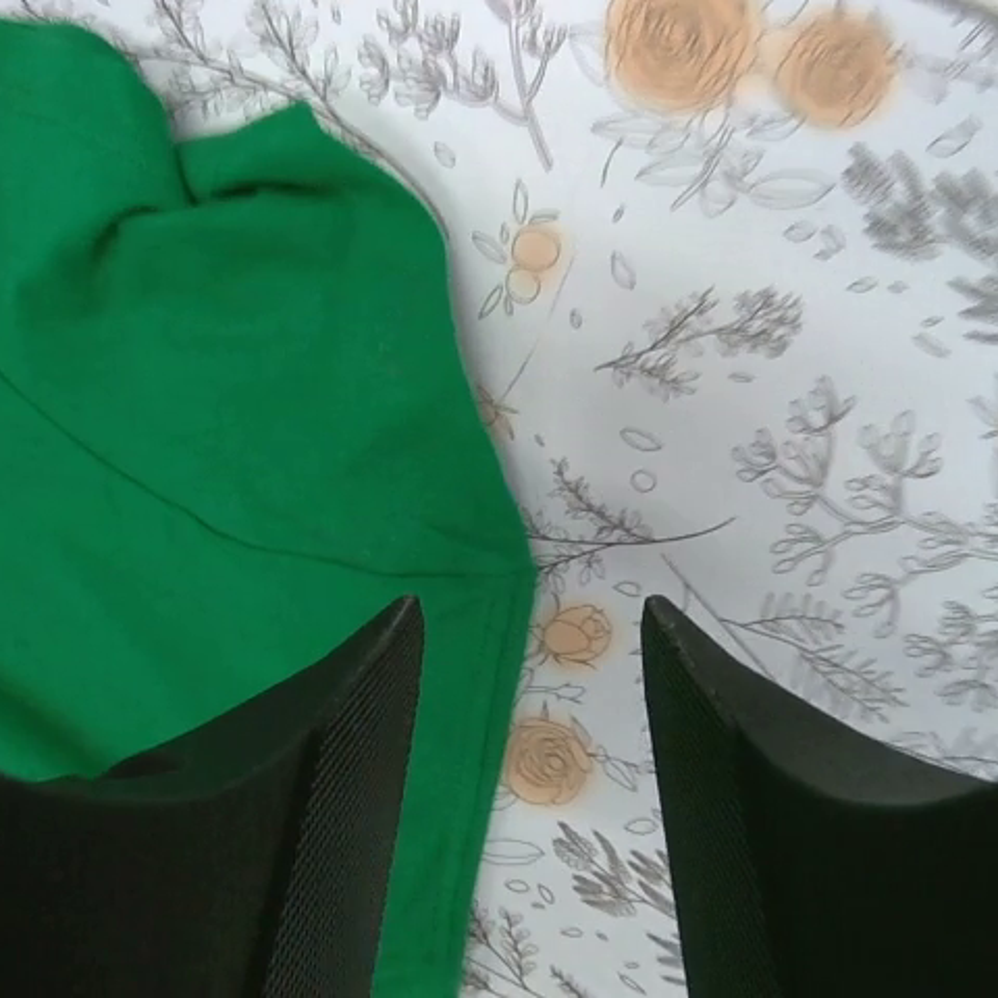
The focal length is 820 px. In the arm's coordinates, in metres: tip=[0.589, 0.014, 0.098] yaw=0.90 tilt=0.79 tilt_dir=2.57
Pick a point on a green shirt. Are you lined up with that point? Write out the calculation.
Green shirt: at (177, 437)
Where the gripper would land if it went straight down: (562, 552)
Offset right in the image ≈ -0.111 m
Offset up in the image ≈ 0.032 m
Image right, in the arm's axes = (cos(yaw), sin(yaw)) = (cos(0.90), sin(0.90)) = (0.622, 0.783)
Image up, in the arm's axes = (-sin(yaw), cos(yaw)) = (-0.783, 0.622)
Move = offset right × image right + offset up × image up = -0.111 × (0.622, 0.783) + 0.032 × (-0.783, 0.622) = (-0.094, -0.067) m
Target = tip + move = (0.589, 0.014) + (-0.094, -0.067) = (0.495, -0.053) m
Distance to move = √((-0.094)² + (-0.067)²) = 0.115 m
Lined up (within 0.02 m)? 0.115 ≥ 0.02, so no
